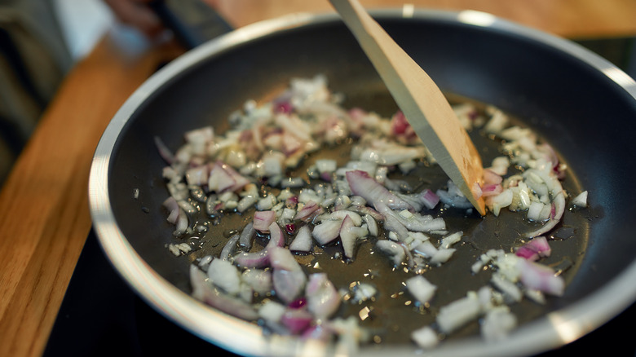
Input: What length does the chopped onion at (458, 314) have, in cm?
Output: about 1.9 cm
Input: What length does the white onion piece at (219, 297) have, in cm?
Output: about 3.3 cm
Input: Looking at the diced red onion piece at (286, 275), how wide is it, in cm?
Output: about 1.4 cm
Input: i need the depth for the white onion piece at (219, 297)
(in cm)
Output: about 27.4 cm
Input: How much is the width of the chopped onion at (458, 314), in cm?
Output: about 1.1 cm
